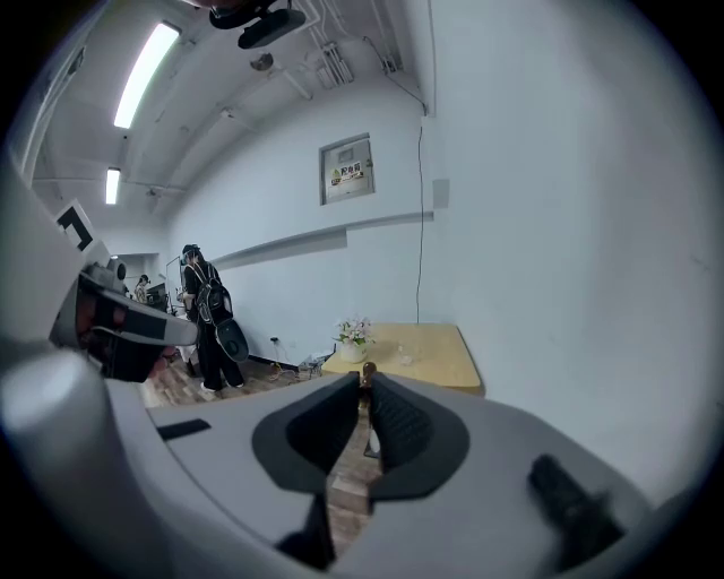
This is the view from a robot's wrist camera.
Comparing the point at [388, 275] and the point at [294, 372], the more distant object is the point at [294, 372].
From the lens, the point at [367, 357] is about 0.75 m away.
Measured from the camera, the point at [272, 283] is 1.80 m away.
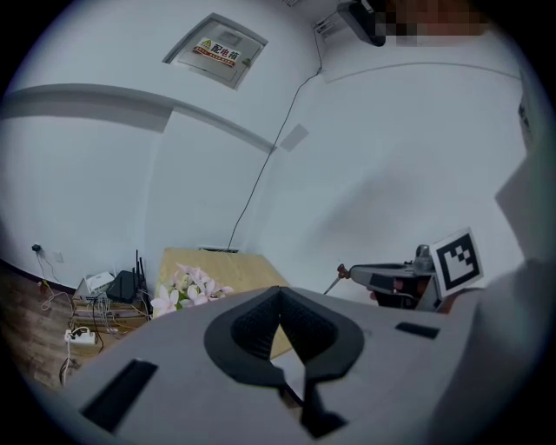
Comparing the point at [327, 122] and the point at [360, 161], the more distant object is the point at [327, 122].
From the lens, the point at [375, 202] is about 0.46 m away.
Measured from the camera, the point at [386, 202] is 0.43 m away.
